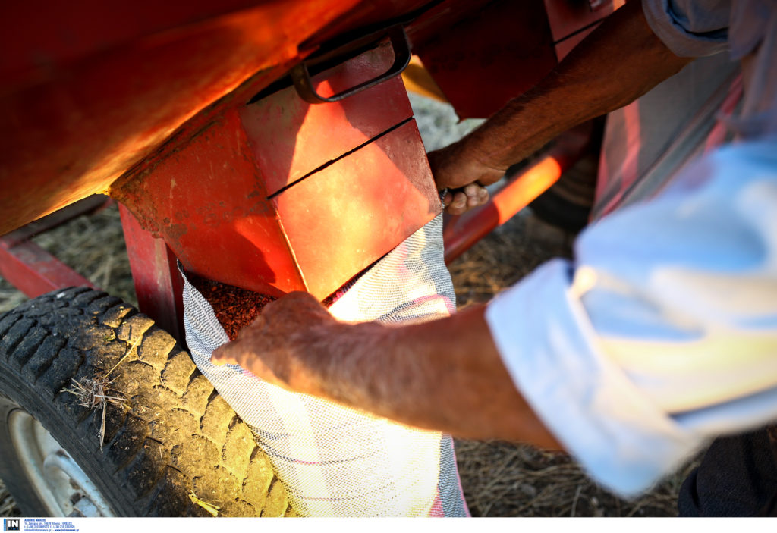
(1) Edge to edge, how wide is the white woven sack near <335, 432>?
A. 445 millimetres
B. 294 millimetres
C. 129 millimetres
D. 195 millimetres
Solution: A. 445 millimetres
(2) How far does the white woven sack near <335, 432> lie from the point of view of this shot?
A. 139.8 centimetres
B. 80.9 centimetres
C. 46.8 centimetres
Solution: A. 139.8 centimetres
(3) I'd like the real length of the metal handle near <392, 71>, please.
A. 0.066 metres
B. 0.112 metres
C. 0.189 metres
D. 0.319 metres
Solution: C. 0.189 metres
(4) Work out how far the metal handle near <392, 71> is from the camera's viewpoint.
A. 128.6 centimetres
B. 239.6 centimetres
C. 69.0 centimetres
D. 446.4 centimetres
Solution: A. 128.6 centimetres
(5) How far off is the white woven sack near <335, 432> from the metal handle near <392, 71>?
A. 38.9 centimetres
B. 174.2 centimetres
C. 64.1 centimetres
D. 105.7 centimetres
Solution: C. 64.1 centimetres
